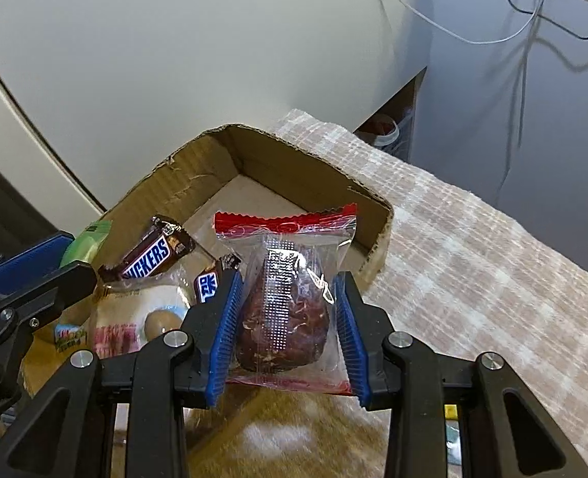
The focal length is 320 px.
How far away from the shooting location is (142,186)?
22.5 centimetres

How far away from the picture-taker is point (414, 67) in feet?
1.68

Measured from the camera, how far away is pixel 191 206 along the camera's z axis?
0.874 ft

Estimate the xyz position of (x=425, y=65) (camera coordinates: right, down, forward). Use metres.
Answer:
(0.277, -0.349, 0.539)

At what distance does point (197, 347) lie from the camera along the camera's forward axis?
7.8 centimetres

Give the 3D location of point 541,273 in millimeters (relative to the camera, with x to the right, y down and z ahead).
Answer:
(192, 34, 189)

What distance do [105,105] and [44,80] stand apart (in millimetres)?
56

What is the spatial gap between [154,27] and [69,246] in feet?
0.57

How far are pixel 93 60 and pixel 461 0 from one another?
575mm

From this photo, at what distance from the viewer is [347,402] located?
180 mm

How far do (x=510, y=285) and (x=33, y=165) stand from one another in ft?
1.19

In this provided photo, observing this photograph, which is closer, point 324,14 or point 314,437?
point 314,437

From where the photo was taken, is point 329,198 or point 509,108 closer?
point 329,198

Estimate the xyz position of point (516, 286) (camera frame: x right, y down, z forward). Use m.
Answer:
(0.165, 0.041, 0.191)

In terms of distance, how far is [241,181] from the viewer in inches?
11.07

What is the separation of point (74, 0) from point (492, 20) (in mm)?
594

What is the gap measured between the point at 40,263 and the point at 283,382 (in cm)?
13.2

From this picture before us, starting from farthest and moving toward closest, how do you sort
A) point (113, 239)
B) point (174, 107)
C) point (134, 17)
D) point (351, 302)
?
point (174, 107), point (113, 239), point (134, 17), point (351, 302)

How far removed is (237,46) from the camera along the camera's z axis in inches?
9.78

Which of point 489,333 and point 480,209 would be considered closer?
point 489,333

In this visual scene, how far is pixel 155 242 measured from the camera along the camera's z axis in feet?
0.76

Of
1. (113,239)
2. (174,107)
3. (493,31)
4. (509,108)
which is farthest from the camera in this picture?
(509,108)

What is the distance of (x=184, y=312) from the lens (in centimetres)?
18.0
